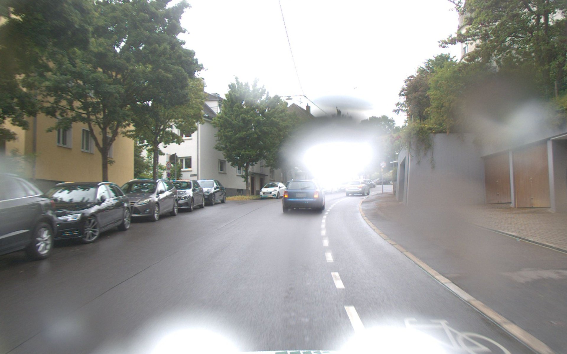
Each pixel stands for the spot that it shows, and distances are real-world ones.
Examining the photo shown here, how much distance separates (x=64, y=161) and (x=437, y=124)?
18.1 metres

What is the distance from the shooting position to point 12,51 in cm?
1319

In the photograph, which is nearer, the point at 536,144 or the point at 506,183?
the point at 536,144

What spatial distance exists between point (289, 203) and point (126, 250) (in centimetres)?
1044

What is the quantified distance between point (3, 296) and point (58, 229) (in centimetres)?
362

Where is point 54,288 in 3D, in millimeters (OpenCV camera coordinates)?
(-3137, 1466, 6388)

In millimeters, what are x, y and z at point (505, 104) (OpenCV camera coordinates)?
(11461, -3476, 25110)

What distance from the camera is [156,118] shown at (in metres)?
23.0

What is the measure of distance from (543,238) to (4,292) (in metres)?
10.2

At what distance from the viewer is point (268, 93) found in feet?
143

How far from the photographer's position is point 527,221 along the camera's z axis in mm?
14090

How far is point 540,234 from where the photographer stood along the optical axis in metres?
10.9

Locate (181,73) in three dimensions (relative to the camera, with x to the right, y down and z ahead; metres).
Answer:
(-4.10, -3.67, 18.34)

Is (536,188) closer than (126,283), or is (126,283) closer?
(126,283)

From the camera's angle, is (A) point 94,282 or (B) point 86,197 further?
(B) point 86,197

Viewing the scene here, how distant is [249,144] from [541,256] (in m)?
37.4

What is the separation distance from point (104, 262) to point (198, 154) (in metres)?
35.4

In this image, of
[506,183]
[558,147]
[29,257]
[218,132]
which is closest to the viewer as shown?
[29,257]

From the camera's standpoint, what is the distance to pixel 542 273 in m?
7.04

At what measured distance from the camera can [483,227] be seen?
12.9 m

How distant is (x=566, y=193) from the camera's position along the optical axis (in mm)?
17098

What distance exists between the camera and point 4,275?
773 cm

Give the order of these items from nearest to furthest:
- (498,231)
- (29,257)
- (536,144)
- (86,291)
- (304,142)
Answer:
(86,291), (29,257), (498,231), (536,144), (304,142)
